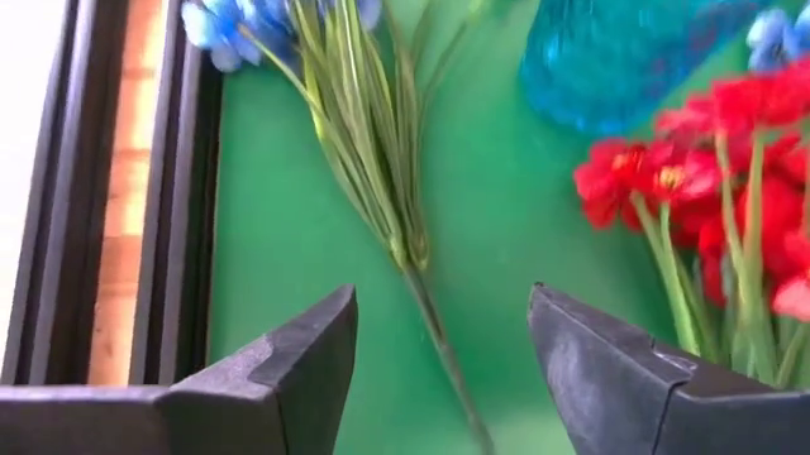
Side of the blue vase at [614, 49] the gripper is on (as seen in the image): left
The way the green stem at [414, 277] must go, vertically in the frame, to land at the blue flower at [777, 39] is up.
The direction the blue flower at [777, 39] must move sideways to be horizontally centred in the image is left.
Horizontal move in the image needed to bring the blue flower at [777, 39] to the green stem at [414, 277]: left.
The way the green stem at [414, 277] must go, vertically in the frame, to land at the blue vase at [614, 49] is up.
